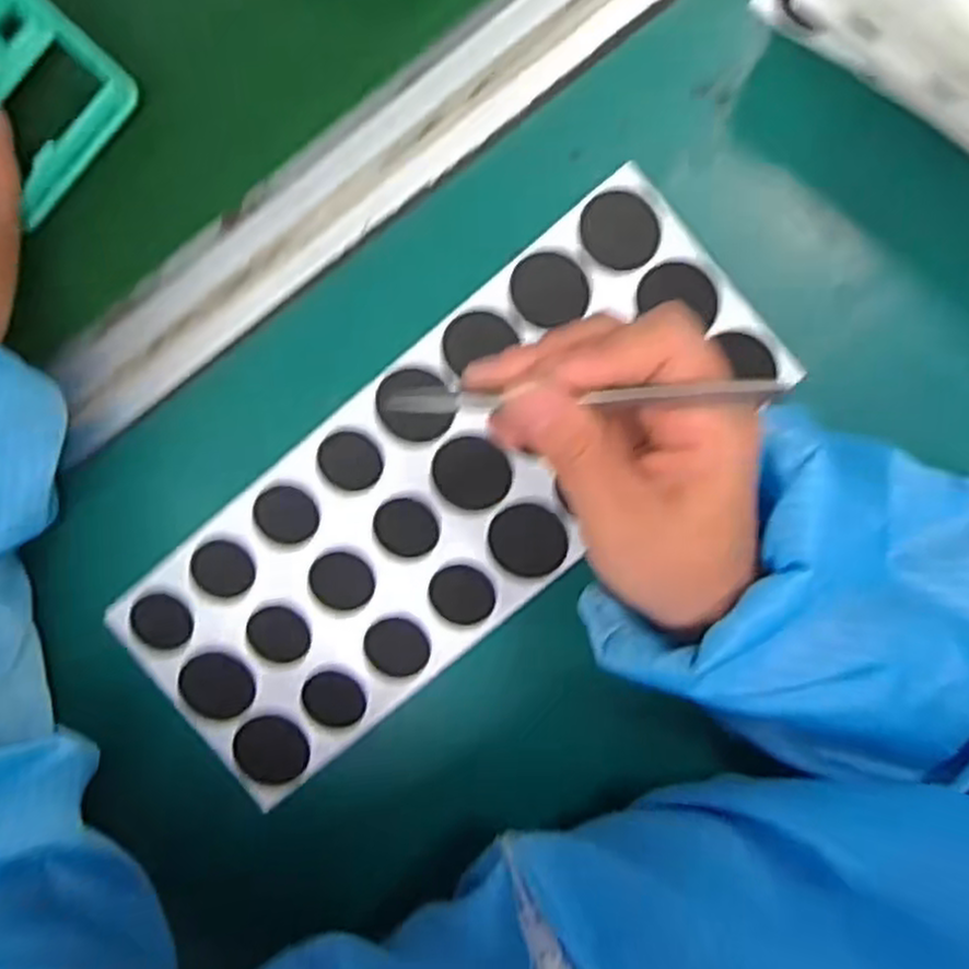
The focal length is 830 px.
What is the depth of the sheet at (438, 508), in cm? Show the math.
Endpoints: (180, 714), (719, 267)
True size: about 30.4 cm
Apparent size = sqrt((719 - 180)^2 + (714 - 267)^2) = 700 px
Distance from the camera = focal length * true size / apparent size = 830 * 30.4 / 700 = 36.0 cm
